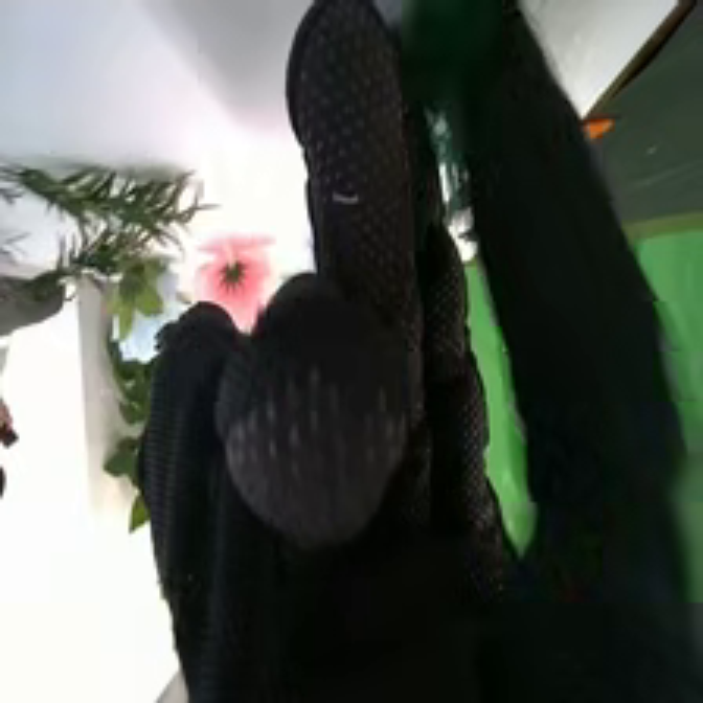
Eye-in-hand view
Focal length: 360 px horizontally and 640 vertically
Prompt: Find the distance between the pink flower at (x=236, y=274) and the spot at pixel (x=117, y=415).
Options: 1.99 meters | 3.05 meters
Response: 3.05 meters

Prompt: The spot at pixel (x=98, y=73) — depth?
Options: 0.05 meters | 0.10 meters
Response: 0.10 meters

Prompt: quick q: the pink flower at (x=236, y=274) under 0.43 meters from the cam?
Options: No | Yes
Response: Yes

Prompt: Find the depth of the spot at pixel (x=64, y=105).
Options: 0.06 meters | 0.11 meters
Response: 0.11 meters

